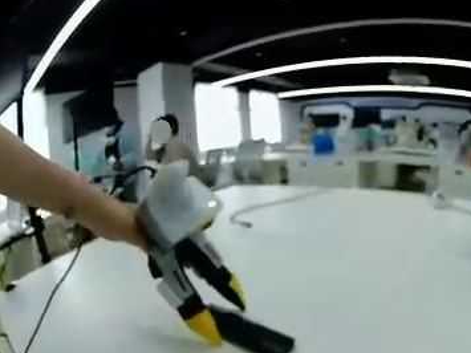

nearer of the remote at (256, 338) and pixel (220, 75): the remote at (256, 338)
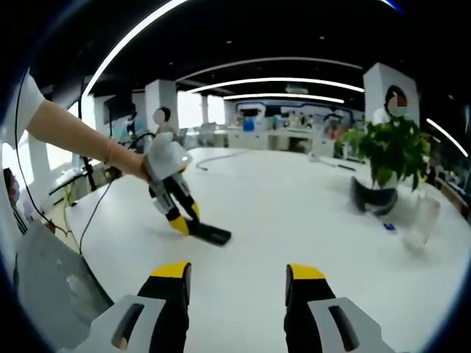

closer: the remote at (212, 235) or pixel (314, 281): pixel (314, 281)
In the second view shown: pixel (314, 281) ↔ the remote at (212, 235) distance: 0.24m
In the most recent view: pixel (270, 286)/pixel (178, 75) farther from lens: pixel (178, 75)
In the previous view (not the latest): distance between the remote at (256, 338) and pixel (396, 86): 5.38m
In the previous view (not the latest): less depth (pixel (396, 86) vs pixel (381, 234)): pixel (381, 234)
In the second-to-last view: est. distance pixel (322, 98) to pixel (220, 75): 1.92m
